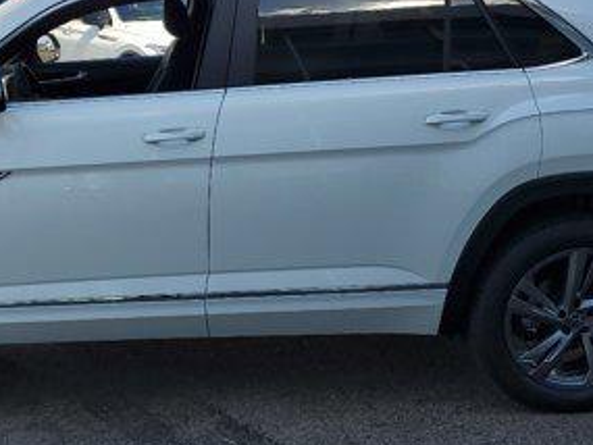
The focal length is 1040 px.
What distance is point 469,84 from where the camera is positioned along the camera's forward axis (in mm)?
3889

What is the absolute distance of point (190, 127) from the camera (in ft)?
12.1

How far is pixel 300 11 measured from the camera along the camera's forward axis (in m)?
3.91

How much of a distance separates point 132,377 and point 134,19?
1.56 meters

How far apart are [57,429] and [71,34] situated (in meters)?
1.74

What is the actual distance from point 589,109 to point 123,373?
7.25 ft

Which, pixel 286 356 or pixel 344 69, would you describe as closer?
pixel 344 69

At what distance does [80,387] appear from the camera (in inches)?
173

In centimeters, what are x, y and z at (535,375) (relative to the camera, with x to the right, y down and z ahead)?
(91, 59, 414)

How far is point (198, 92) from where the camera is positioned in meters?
3.78

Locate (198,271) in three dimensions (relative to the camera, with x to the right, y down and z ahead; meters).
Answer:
(-0.36, 0.18, 3.83)

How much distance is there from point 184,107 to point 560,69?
1.40 meters

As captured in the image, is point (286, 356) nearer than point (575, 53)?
No

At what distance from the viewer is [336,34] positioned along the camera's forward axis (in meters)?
3.91

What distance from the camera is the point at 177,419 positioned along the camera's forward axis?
161 inches

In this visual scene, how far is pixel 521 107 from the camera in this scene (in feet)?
12.8

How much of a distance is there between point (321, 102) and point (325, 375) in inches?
53.4

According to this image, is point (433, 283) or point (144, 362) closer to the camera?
point (433, 283)

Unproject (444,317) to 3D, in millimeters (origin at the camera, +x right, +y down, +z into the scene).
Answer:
(554, 360, 4058)

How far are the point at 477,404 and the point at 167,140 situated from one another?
168cm

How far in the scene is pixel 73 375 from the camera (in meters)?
4.53
